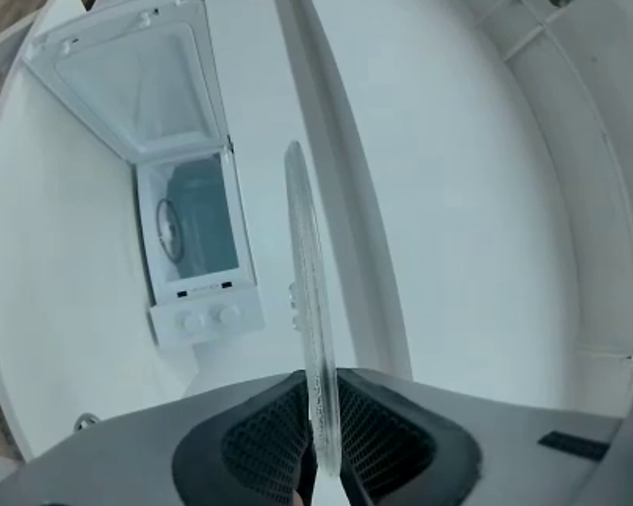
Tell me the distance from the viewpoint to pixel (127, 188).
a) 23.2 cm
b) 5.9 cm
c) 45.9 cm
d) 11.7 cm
c

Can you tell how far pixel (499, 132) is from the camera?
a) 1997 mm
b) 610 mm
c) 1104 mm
c

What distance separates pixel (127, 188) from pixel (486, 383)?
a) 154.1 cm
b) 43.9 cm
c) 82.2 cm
a

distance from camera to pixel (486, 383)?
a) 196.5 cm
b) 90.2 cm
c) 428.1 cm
b

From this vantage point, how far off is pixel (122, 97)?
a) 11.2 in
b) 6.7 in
a

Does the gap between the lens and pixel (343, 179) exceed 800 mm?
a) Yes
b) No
a

